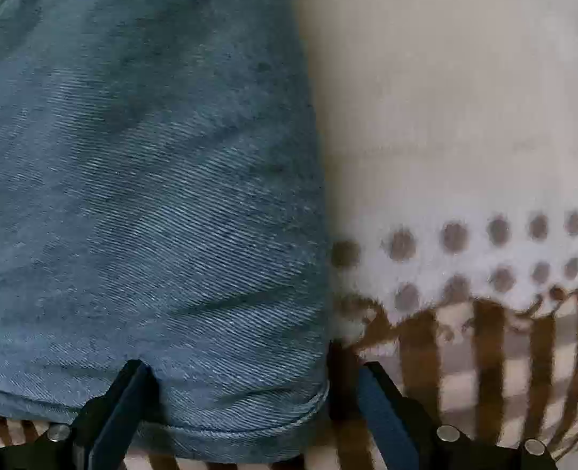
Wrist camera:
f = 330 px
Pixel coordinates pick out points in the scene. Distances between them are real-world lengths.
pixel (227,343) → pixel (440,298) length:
77 mm
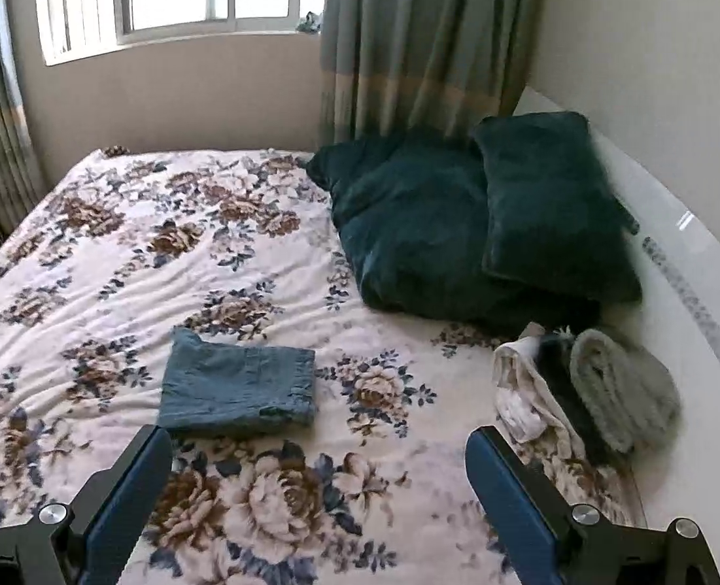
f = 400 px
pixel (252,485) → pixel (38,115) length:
2169 mm
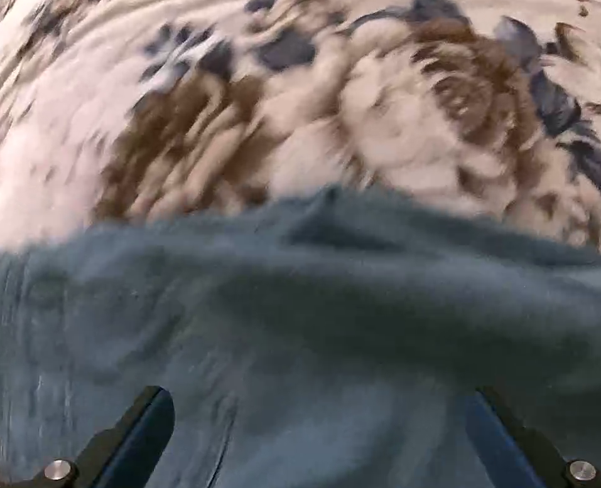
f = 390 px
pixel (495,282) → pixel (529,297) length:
18 mm
